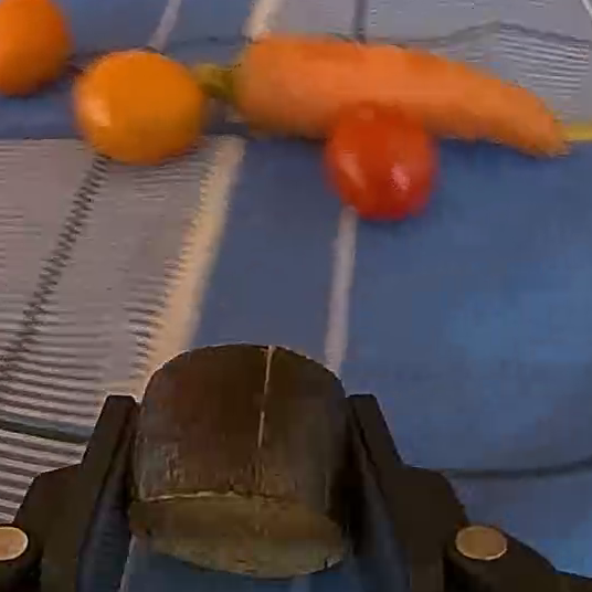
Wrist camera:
1. right or left: where does the carrot at <286, 81> have to go to get to the small red tomato at <378, 151>? Format: JSON
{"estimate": "right"}
2. Assess: is the small red tomato at <378, 151> narrow enough for a finger spread of 0.061 m? Format: JSON
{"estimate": true}
